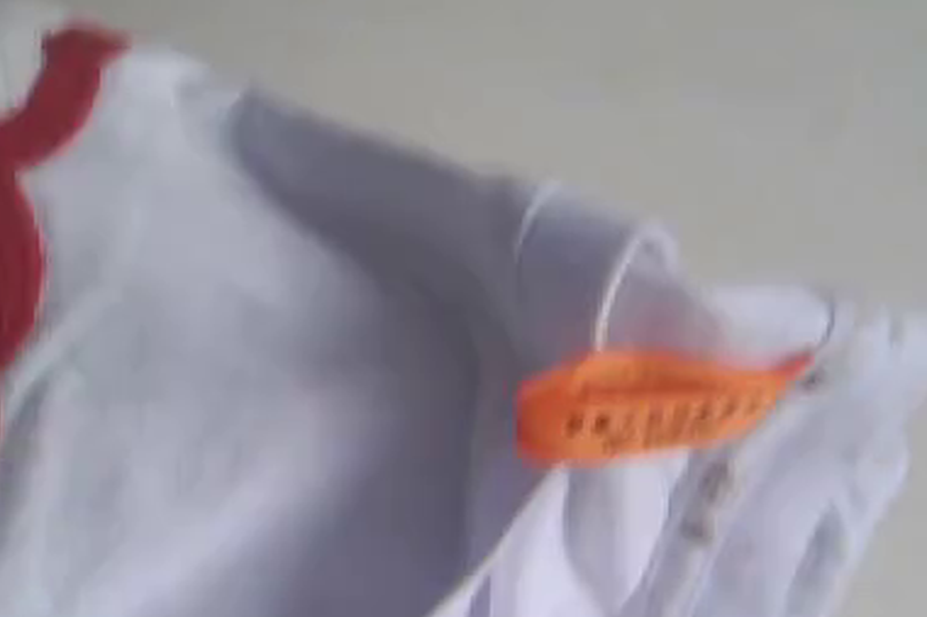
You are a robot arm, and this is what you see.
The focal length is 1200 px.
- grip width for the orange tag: 1.5 centimetres
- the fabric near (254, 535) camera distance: 23.3 centimetres
